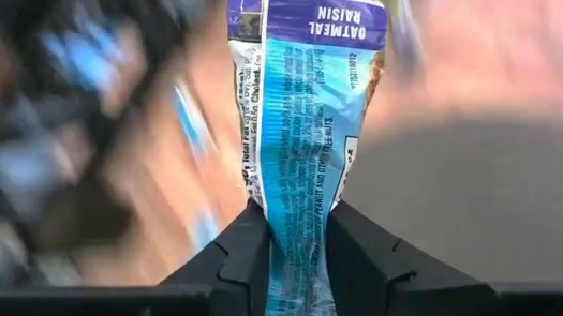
Who's closer to the camera, the spot at pixel column 390, row 133 or the blue bar @ column 297, row 148?
=> the blue bar @ column 297, row 148
Please estimate how far the blue bar @ column 297, row 148 lies from the spot at pixel column 310, row 178. Answer in mm.
=> 9 mm
What's the range from the camera to the spot at pixel column 325, row 209, in mm?
=> 92 mm
In this picture, how far from the camera is the spot at pixel column 562, row 110, in mm?
=> 226 mm
Which is the more distant of the spot at pixel column 455, row 276 and the spot at pixel column 310, row 178?
=> the spot at pixel column 310, row 178
I want to know how far the spot at pixel column 455, row 276 is from the spot at pixel column 390, row 133. Answer in mm.
=> 230 mm
Estimate how far the spot at pixel column 562, row 110 lies from the spot at pixel column 280, row 163 in the physical scene. Answer in mm.
=> 227 mm
